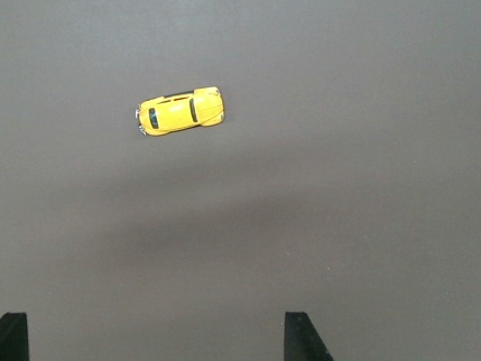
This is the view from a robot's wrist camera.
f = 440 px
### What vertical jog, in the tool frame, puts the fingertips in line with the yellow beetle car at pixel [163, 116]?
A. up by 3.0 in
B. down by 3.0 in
A.

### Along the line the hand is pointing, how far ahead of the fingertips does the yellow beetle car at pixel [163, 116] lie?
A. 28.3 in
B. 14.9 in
B.

